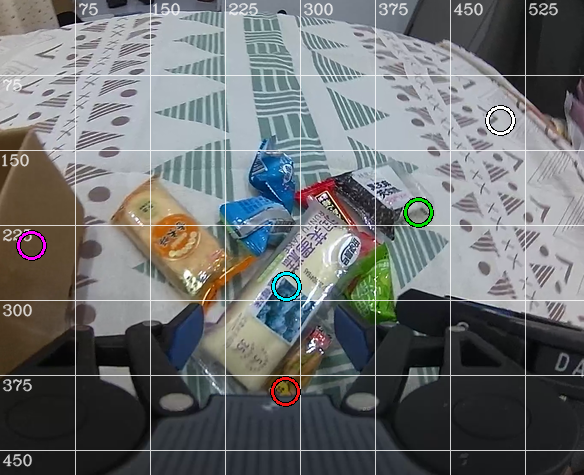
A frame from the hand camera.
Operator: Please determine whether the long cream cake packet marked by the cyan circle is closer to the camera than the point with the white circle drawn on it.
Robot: Yes.
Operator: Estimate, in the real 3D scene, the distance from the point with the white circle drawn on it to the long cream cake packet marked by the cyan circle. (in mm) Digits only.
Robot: 460
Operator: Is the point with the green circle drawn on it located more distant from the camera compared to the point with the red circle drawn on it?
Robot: Yes.
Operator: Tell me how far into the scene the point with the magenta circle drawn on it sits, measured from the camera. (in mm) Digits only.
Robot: 113
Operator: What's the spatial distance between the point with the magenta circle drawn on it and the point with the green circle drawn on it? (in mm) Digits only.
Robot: 286
